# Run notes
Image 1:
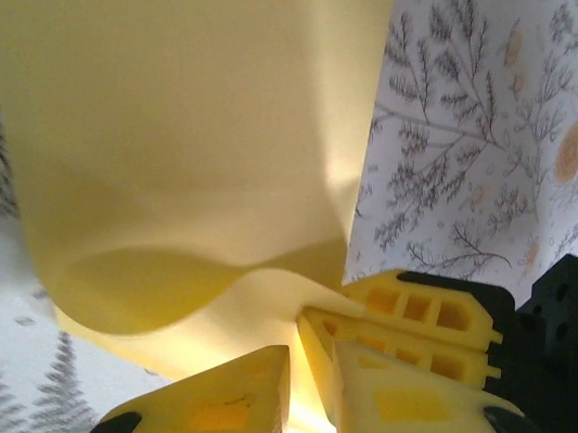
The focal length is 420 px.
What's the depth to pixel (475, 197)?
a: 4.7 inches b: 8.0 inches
b
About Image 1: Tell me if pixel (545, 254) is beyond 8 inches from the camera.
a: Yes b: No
a
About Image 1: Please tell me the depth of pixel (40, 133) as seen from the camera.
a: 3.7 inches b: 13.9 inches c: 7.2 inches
a
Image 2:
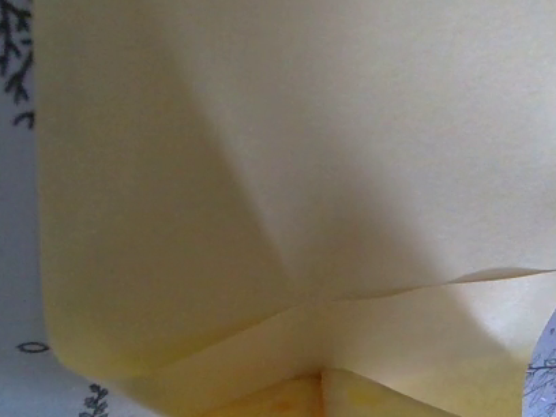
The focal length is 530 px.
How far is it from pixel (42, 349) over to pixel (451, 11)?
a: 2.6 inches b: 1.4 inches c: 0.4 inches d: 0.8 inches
a
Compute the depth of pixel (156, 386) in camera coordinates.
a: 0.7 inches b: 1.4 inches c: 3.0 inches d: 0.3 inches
c
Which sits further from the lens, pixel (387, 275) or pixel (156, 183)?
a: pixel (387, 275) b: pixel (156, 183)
a
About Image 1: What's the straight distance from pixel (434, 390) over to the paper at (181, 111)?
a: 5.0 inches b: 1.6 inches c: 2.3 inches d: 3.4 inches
d
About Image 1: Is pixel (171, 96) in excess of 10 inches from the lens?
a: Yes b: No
b
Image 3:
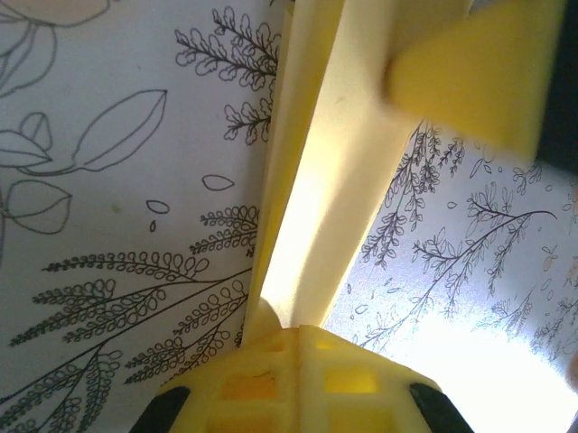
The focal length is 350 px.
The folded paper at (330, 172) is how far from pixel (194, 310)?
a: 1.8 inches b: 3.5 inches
a
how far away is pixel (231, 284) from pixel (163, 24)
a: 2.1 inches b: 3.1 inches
a
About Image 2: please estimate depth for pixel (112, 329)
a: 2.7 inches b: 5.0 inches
a
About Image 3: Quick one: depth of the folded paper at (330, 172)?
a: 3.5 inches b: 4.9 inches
a
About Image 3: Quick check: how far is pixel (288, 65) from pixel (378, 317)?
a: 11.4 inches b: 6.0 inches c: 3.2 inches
c
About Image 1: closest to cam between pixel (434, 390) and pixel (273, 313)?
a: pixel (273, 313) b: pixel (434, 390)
b
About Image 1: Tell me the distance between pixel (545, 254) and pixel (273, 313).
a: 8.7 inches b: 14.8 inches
a
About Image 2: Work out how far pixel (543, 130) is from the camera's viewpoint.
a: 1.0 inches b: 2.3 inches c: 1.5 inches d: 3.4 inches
d
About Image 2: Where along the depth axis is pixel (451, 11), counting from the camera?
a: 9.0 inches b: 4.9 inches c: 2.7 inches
c
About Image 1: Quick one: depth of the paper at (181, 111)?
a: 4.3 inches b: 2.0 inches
a
